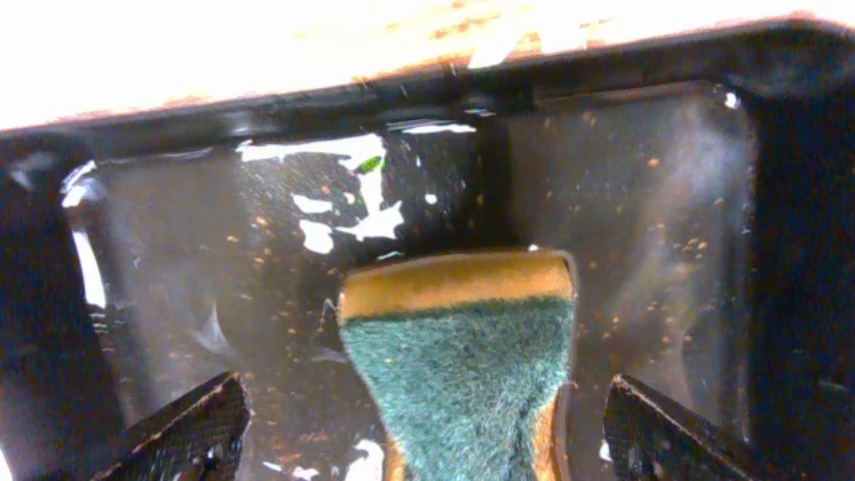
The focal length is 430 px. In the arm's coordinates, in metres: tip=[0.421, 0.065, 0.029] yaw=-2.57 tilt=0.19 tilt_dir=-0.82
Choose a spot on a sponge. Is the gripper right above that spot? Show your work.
Sponge: at (460, 361)
Where the gripper would land: (424, 377)
Error right in the picture ≈ 0.008 m
Error up in the picture ≈ 0.005 m
Picture right, in the arm's axes = (cos(yaw), sin(yaw)) = (cos(-2.57), sin(-2.57)) = (-0.841, -0.541)
Picture up, in the arm's axes = (-sin(yaw), cos(yaw)) = (0.541, -0.841)
Move = error right × picture right + error up × picture up = 0.008 × (-0.841, -0.541) + 0.005 × (0.541, -0.841) = (-0.004, -0.009) m
Goal = tip + move = (0.421, 0.065) + (-0.004, -0.009) = (0.417, 0.056) m
Distance to move = √((-0.004)² + (-0.009)²) = 0.010 m
Lined up (within 0.02 m)? 0.010 < 0.02, so yes
